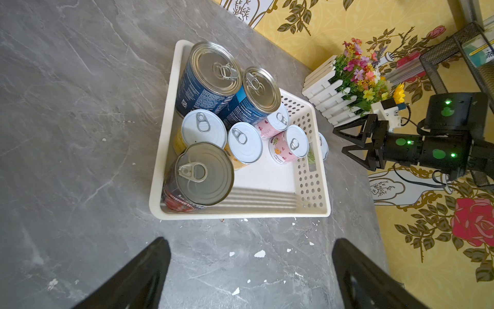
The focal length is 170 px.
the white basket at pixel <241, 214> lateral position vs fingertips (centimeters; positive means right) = -1
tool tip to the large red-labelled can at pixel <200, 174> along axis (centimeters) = 11
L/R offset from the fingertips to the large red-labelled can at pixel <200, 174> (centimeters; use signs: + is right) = -6
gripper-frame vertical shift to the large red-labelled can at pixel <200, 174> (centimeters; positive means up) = -3
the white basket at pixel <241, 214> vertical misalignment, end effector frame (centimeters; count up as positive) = -10
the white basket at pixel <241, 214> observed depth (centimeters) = 25
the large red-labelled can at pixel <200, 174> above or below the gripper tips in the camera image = above
